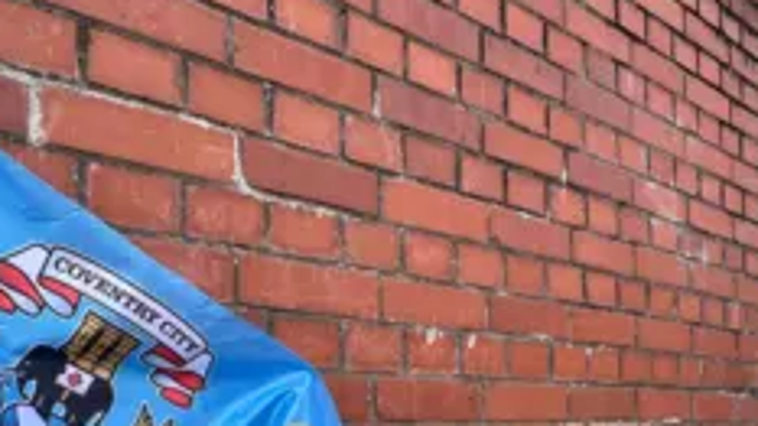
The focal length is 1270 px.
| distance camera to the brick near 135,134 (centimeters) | 139.9 |
